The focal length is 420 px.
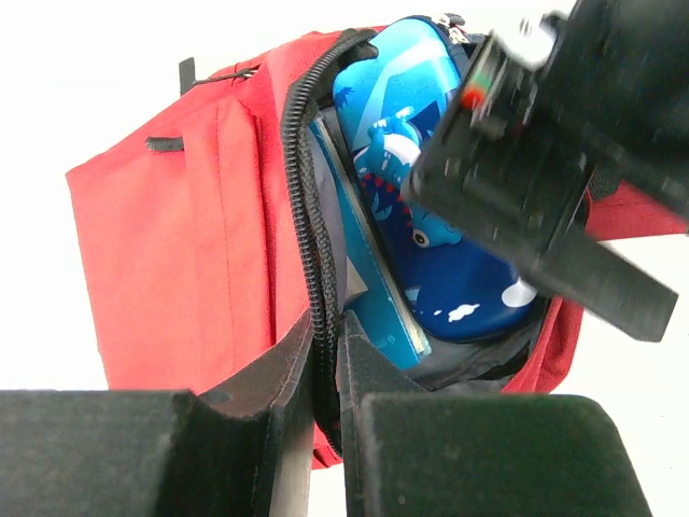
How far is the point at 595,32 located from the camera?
11.2 centimetres

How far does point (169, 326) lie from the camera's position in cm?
31.6

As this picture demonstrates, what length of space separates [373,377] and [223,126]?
22.9 centimetres

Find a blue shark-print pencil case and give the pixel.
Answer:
[431,215]

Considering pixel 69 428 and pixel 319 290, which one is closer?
pixel 69 428

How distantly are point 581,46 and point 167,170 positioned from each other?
28.1 centimetres

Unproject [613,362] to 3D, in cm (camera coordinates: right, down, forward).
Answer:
(18.0, 6.7, 28.2)

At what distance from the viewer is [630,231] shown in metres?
0.273

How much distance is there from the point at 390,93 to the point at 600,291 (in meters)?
0.203

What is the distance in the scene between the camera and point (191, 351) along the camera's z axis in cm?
30.5

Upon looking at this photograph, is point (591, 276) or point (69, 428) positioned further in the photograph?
point (591, 276)

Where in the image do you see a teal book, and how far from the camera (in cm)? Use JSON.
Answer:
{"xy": [371, 292], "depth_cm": 32.3}

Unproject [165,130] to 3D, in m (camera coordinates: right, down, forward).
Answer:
(-0.137, -0.100, 0.315)

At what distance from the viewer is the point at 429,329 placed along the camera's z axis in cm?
29.7

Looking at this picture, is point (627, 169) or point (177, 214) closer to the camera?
point (627, 169)

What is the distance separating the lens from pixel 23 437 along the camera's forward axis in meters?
0.032

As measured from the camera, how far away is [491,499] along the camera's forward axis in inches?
1.15

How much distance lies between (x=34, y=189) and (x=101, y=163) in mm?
251

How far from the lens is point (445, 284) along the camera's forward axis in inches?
11.11
